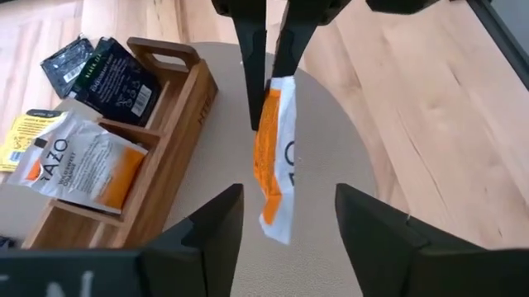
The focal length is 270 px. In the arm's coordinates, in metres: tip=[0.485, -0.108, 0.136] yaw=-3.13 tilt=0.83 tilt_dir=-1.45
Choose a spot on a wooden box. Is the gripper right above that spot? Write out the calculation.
Wooden box: at (72, 227)
Spot straight below the gripper: (291, 197)
Offset right in the picture ≈ -0.192 m
Offset up in the picture ≈ 0.013 m, after correcting for the viewing angle (in raw pixels, the point is below the landing spot)
Picture right, in the arm's axes = (cos(yaw), sin(yaw)) = (cos(-3.13), sin(-3.13)) = (-1.000, -0.012)
Picture up, in the arm's axes = (-sin(yaw), cos(yaw)) = (0.012, -1.000)
Move = offset right * picture right + offset up * picture up = -0.192 * (-1.000, -0.012) + 0.013 * (0.012, -1.000) = (0.192, -0.011) m
Goal = tip + move = (0.485, -0.108) + (0.192, -0.011) = (0.677, -0.119) m
Distance to move = sqrt(0.192^2 + (-0.011)^2) = 0.192 m
Lined up (within 0.02 m)? 0.192 >= 0.02, so no
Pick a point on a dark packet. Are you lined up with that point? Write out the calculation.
Dark packet: at (116, 87)
Spot straight below the gripper: (291, 197)
Offset right in the picture ≈ -0.154 m
Offset up in the picture ≈ 0.128 m
Picture right, in the arm's axes = (cos(yaw), sin(yaw)) = (cos(-3.13), sin(-3.13)) = (-1.000, -0.012)
Picture up, in the arm's axes = (-sin(yaw), cos(yaw)) = (0.012, -1.000)
Move = offset right * picture right + offset up * picture up = -0.154 * (-1.000, -0.012) + 0.128 * (0.012, -1.000) = (0.156, -0.126) m
Goal = tip + move = (0.485, -0.108) + (0.156, -0.126) = (0.641, -0.234) m
Distance to move = sqrt(0.156^2 + (-0.126)^2) = 0.201 m
Lined up (within 0.02 m)? 0.201 >= 0.02, so no
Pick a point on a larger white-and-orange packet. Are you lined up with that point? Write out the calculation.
Larger white-and-orange packet: at (79, 163)
Spot straight below the gripper: (291, 197)
Offset right in the picture ≈ -0.168 m
Offset up in the picture ≈ 0.055 m
Picture right, in the arm's axes = (cos(yaw), sin(yaw)) = (cos(-3.13), sin(-3.13)) = (-1.000, -0.012)
Picture up, in the arm's axes = (-sin(yaw), cos(yaw)) = (0.012, -1.000)
Move = offset right * picture right + offset up * picture up = -0.168 * (-1.000, -0.012) + 0.055 * (0.012, -1.000) = (0.169, -0.053) m
Goal = tip + move = (0.485, -0.108) + (0.169, -0.053) = (0.654, -0.161) m
Distance to move = sqrt(0.169^2 + (-0.053)^2) = 0.177 m
Lined up (within 0.02 m)? 0.177 >= 0.02, so no
